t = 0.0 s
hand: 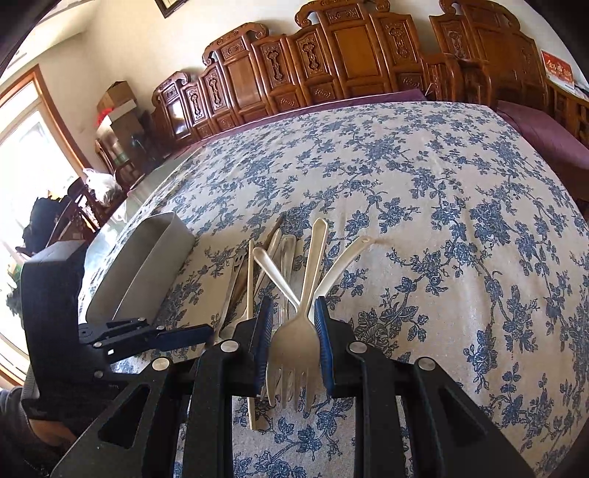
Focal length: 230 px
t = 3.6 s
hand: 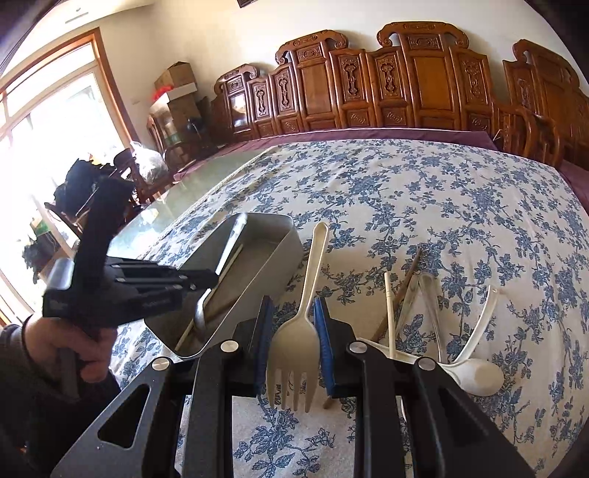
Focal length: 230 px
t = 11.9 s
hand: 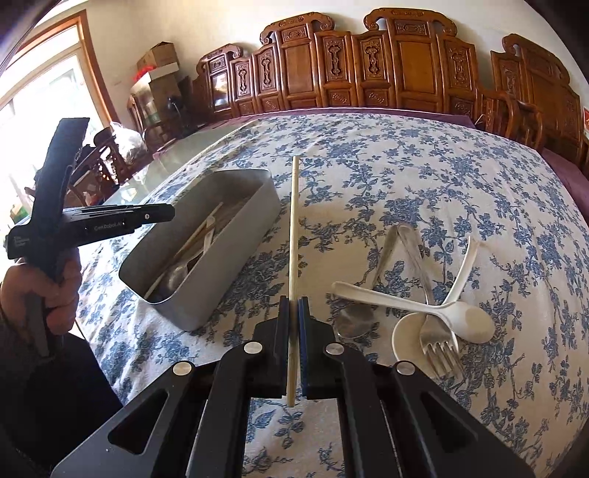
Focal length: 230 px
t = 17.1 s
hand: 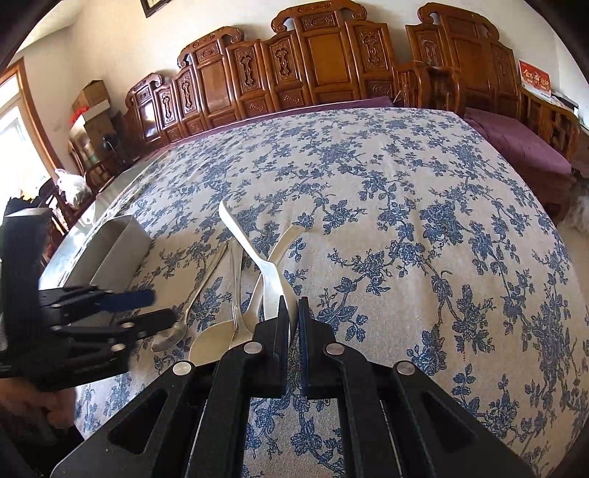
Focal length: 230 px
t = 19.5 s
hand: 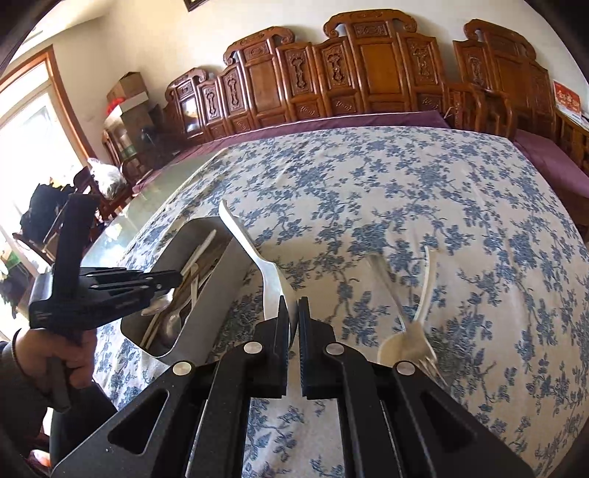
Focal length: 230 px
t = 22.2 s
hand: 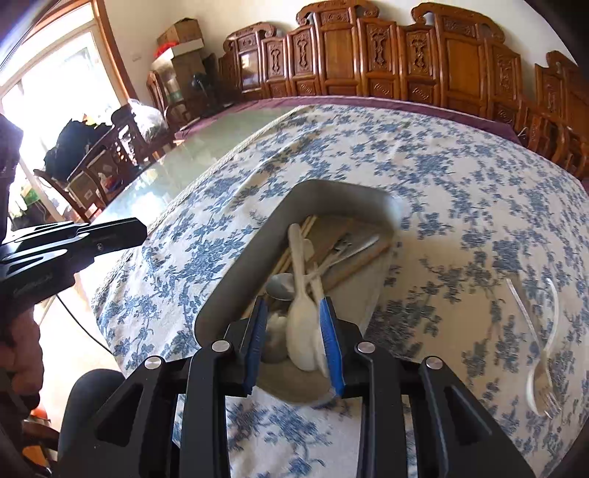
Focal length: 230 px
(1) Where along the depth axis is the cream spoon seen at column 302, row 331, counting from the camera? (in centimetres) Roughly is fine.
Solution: 18
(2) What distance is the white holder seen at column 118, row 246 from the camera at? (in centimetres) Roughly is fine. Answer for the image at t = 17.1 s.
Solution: 24
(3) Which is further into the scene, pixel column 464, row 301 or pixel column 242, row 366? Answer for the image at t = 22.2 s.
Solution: pixel column 464, row 301
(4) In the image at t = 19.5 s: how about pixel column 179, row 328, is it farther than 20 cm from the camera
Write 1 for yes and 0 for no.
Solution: 1
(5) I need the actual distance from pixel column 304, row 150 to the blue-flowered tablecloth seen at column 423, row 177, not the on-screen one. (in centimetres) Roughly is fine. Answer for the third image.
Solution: 24
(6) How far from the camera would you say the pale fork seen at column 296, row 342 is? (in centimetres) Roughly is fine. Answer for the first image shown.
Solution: 12
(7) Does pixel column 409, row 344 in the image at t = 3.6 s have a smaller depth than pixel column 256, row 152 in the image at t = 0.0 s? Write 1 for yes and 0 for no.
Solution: 1
